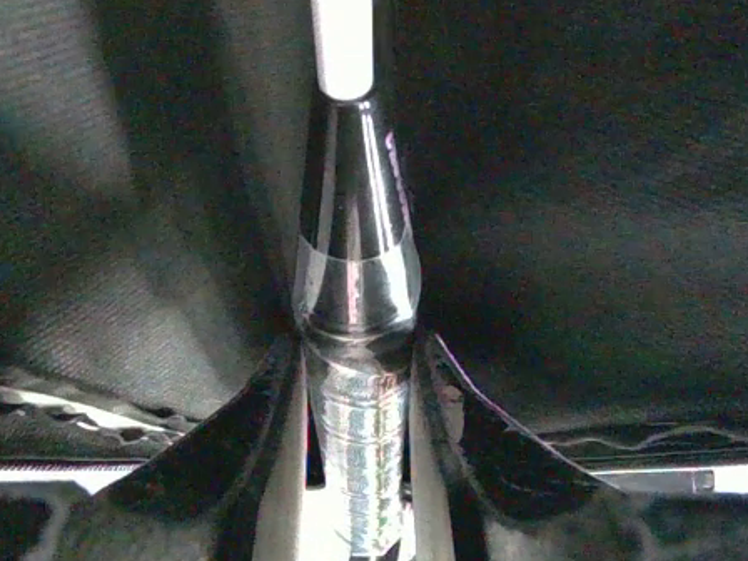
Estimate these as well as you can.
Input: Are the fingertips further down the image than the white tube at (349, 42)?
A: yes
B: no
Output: A: yes
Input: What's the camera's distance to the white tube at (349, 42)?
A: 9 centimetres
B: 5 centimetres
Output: A: 9 centimetres
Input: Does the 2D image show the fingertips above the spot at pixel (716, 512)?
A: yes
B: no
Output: A: yes
